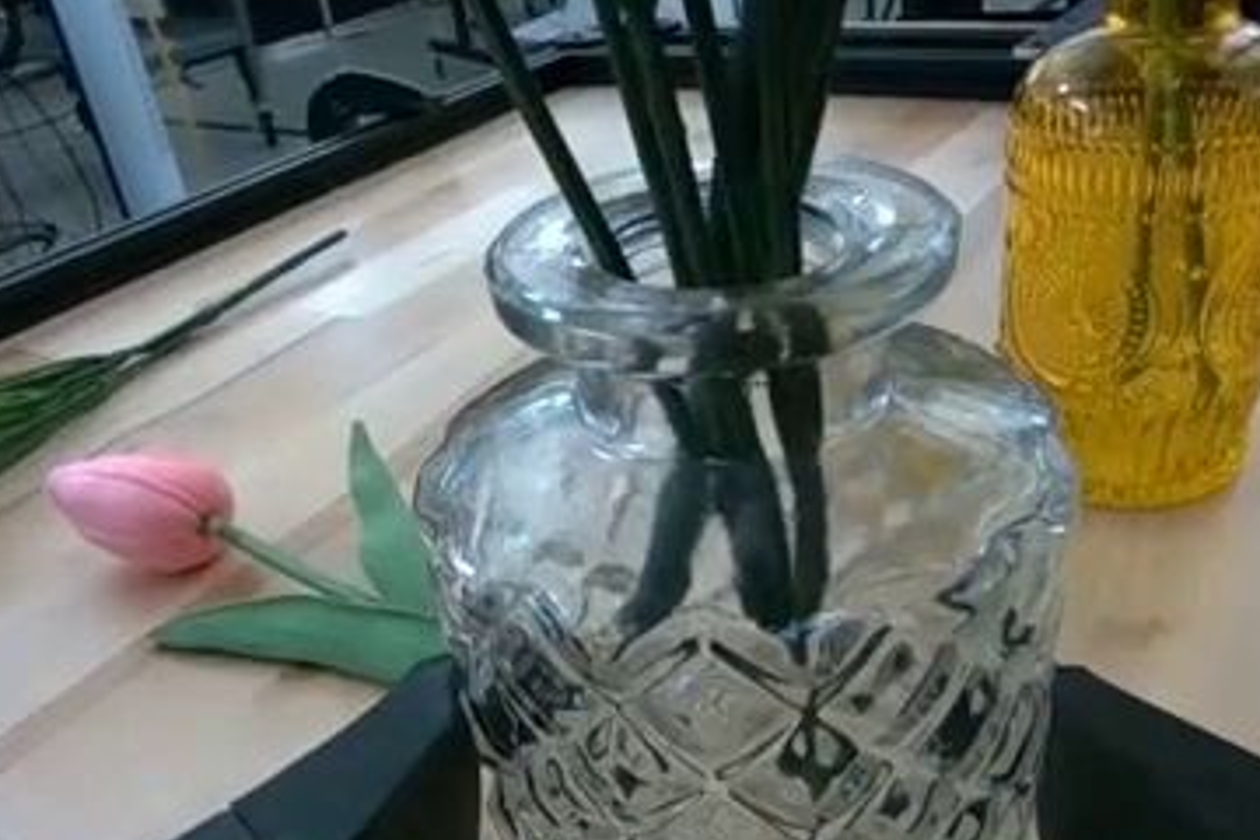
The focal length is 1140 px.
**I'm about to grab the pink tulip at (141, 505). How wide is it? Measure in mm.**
28 millimeters

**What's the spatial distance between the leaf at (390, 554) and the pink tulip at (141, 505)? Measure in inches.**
2.8 inches

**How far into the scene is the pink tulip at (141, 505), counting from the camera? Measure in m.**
0.287 meters

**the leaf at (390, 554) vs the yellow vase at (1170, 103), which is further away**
the leaf

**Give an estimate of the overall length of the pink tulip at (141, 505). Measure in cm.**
4.0 centimeters

